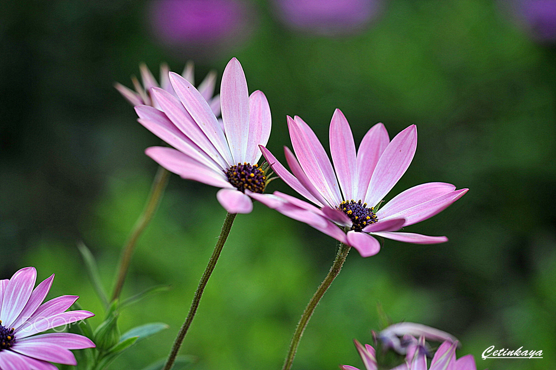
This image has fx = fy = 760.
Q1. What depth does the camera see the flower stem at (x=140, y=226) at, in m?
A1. 0.260

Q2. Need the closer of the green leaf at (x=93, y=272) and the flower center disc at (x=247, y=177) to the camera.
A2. flower center disc

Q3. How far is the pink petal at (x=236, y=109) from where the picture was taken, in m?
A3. 0.205

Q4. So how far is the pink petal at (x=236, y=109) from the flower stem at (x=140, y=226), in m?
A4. 0.074

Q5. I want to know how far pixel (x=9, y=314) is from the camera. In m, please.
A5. 0.187

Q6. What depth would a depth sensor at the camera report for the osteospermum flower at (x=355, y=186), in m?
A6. 0.218

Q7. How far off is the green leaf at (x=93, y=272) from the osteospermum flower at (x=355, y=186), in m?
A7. 0.097

